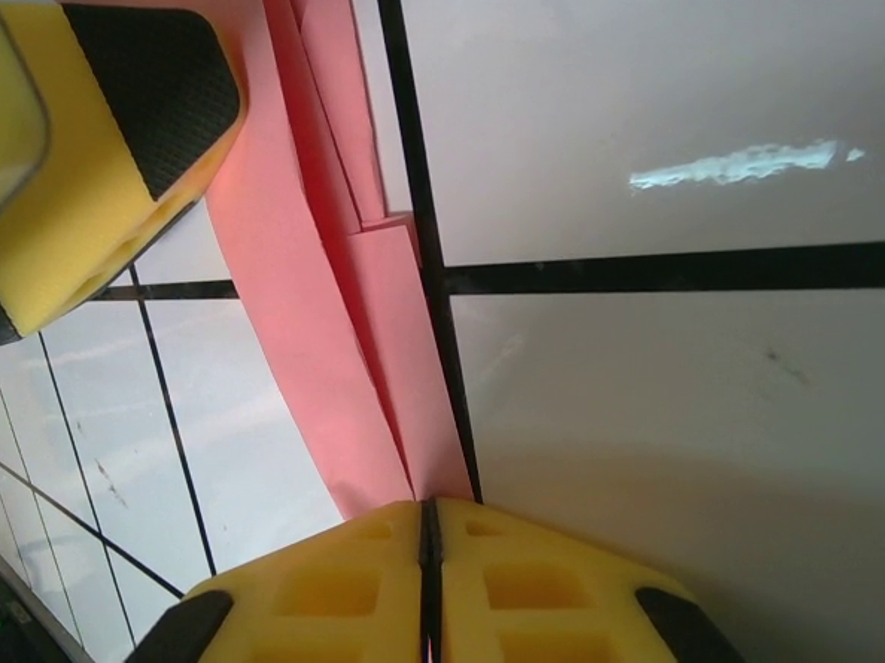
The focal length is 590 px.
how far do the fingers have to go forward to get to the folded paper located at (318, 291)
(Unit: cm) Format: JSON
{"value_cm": 2.1}
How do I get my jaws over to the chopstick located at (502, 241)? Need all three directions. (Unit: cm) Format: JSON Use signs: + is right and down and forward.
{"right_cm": null, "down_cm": null, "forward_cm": null}
